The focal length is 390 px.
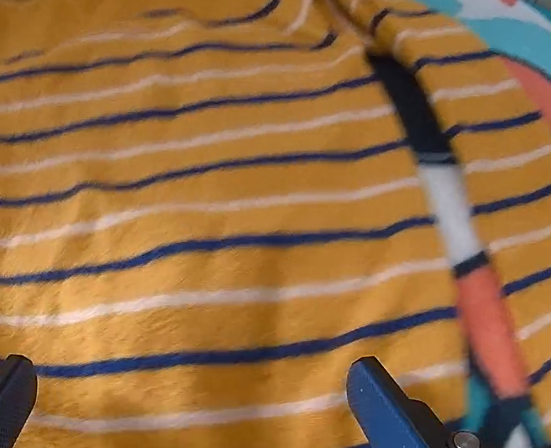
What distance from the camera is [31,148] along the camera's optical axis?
0.169m

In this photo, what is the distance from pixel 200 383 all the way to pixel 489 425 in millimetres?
127

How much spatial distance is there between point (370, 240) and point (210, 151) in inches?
3.15

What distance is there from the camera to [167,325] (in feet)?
0.418

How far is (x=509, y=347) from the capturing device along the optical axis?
145 millimetres

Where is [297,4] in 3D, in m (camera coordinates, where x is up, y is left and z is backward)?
(0.144, -0.022, -0.225)

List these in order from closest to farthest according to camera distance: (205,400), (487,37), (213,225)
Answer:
(205,400) < (213,225) < (487,37)

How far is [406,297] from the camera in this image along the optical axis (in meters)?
0.146

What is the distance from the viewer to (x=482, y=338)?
150 mm

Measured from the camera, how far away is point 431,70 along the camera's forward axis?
0.189 metres

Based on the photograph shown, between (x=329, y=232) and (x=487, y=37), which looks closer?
(x=329, y=232)

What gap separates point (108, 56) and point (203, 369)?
0.183m

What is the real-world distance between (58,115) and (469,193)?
217 mm

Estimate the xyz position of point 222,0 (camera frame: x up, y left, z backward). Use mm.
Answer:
(152, 28, -229)

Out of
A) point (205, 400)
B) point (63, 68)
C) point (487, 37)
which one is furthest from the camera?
point (487, 37)

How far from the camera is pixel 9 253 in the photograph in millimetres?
143

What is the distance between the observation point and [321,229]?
0.514 ft

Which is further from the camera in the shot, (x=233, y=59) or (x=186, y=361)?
(x=233, y=59)

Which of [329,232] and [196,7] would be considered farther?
[196,7]

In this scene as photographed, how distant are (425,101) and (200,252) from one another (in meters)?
0.149

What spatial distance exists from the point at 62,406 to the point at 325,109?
176mm

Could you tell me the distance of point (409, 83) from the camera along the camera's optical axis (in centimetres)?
20.3

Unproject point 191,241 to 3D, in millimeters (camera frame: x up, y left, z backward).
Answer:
(-7, 32, -145)
